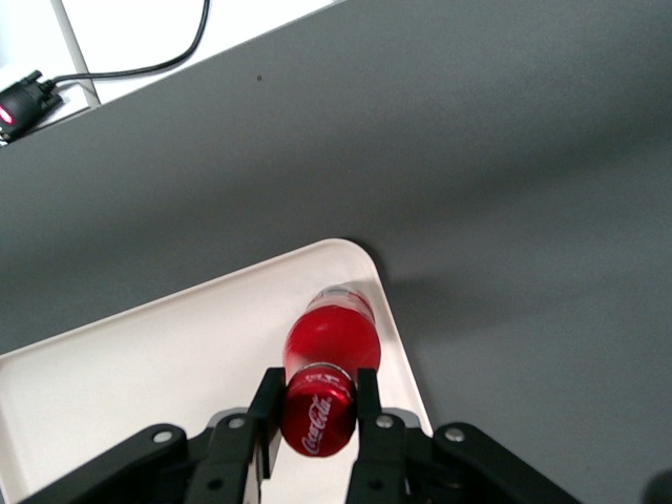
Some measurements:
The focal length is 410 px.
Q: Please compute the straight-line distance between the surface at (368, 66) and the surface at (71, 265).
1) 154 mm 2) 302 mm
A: 2
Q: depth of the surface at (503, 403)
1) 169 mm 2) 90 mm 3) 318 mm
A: 3
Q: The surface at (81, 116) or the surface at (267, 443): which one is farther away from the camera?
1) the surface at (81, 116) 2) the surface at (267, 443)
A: 1
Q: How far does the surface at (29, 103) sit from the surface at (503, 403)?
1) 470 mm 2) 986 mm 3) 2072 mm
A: 1
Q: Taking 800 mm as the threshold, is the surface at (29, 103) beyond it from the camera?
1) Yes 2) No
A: 2
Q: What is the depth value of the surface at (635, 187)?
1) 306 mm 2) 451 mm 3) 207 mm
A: 1
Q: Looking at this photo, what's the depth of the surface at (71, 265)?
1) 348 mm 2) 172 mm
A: 1
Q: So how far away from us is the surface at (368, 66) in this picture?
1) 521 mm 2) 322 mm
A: 2
